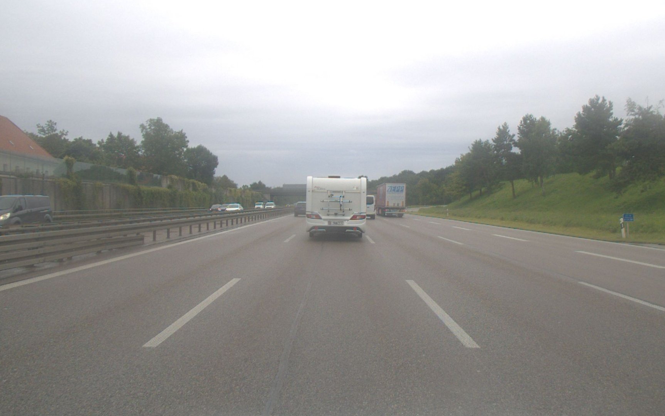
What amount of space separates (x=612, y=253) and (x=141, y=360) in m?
17.9

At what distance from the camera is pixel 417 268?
1488 cm

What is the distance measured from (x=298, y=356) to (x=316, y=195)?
17850mm

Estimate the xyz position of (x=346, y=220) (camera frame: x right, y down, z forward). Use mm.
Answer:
(542, 465, 24028)

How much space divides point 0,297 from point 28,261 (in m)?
3.73

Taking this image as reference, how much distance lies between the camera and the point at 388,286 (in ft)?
38.0

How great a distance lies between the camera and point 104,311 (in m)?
8.66

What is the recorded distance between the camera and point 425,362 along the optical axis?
5.92m

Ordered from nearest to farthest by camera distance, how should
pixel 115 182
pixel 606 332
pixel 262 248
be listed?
1. pixel 606 332
2. pixel 262 248
3. pixel 115 182

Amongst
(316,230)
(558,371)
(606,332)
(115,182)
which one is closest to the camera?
(558,371)

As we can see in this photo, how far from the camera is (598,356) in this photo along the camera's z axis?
6.35 meters

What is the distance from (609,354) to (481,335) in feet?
4.74

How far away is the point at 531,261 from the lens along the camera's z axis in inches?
661

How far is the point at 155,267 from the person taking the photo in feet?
47.3

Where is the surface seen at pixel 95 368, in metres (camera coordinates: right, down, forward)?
(-2.16, 1.40, 5.77)

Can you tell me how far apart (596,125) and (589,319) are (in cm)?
6036

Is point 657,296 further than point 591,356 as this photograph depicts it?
Yes

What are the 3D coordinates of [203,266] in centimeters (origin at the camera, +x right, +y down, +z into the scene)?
(-300, 130, 1458)

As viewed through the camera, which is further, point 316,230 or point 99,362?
point 316,230

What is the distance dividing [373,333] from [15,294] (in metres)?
6.16

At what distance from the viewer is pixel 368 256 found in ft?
58.6

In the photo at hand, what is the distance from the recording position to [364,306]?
9364mm

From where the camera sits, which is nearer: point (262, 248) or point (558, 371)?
point (558, 371)
